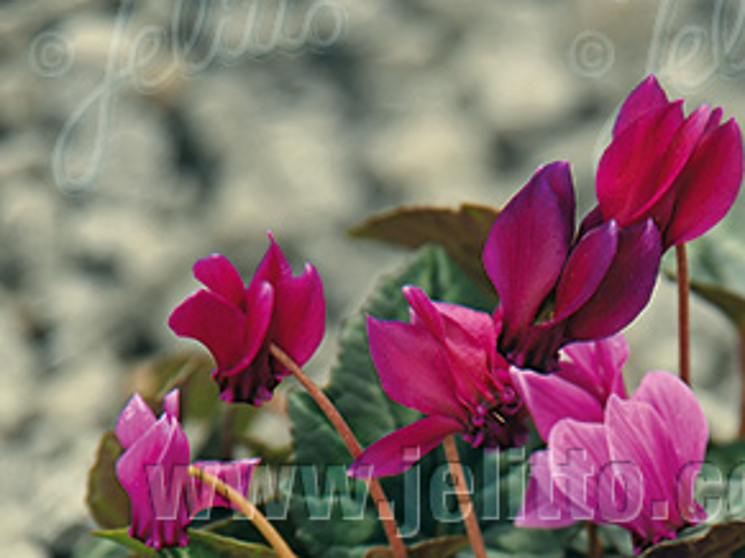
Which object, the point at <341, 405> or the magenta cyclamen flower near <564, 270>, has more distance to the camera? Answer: point at <341, 405>
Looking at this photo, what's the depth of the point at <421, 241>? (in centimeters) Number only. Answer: 38.7
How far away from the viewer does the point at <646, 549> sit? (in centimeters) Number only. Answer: 33.1
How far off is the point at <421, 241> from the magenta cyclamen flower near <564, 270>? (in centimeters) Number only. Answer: 7.6
